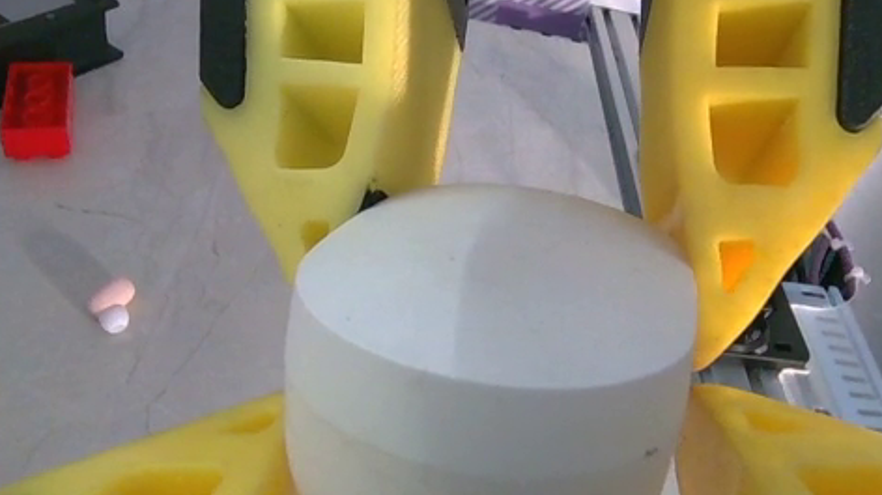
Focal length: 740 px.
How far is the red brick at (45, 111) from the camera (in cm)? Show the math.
Physical span ≈ 3.8 cm
Endpoints: (2, 111), (71, 111)
Span in pixels = 71 − 2 = 69 px
Distance from the camera = focal length × physical span / span in pixels = 740 × 3.8 / 69 = 40.8 cm
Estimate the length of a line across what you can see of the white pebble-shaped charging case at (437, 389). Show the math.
Physical span ≈ 3.8 cm
Endpoints: (284, 389), (688, 389)
Span in pixels = 688 − 284 = 404 px
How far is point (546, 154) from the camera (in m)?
0.526
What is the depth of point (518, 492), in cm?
6.1
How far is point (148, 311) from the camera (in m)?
0.352
